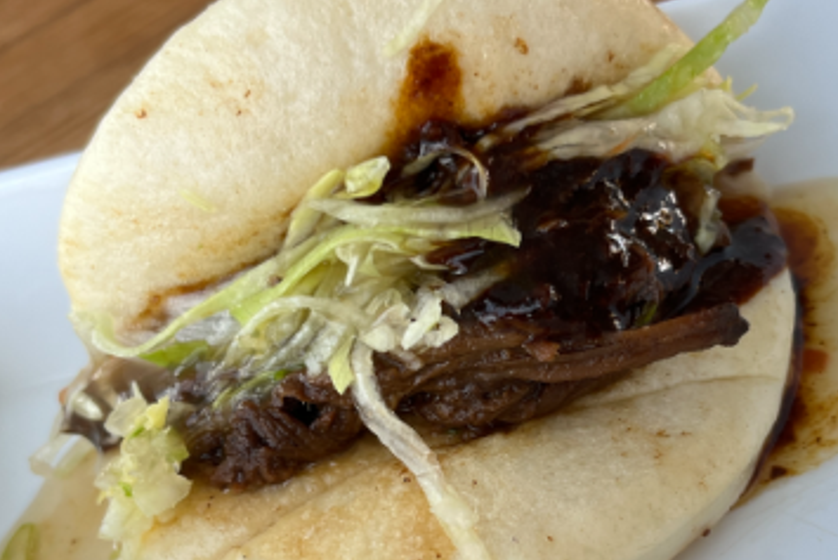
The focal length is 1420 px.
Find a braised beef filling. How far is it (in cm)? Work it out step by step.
Location: (518, 334)
Edges: (93, 440), (758, 206)
Apparent span = √((758 - 93)² + (440 - 206)²) = 705 px
Real span ≈ 10.1 cm
Depth = focal length · real span / apparent span = 1420 · 10.1 / 705 = 20.3 cm
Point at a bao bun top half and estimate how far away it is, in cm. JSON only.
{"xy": [324, 95], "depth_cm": 18.9}
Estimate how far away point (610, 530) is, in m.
0.200
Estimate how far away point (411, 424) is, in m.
0.207
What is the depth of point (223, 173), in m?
0.191
